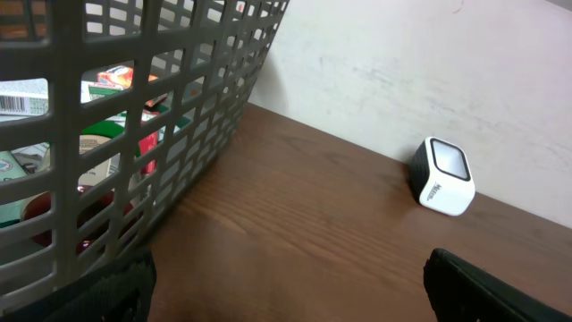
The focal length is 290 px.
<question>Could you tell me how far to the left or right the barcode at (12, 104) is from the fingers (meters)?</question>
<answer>Left: 0.265 m.</answer>
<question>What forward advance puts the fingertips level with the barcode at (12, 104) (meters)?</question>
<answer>About 0.202 m.</answer>
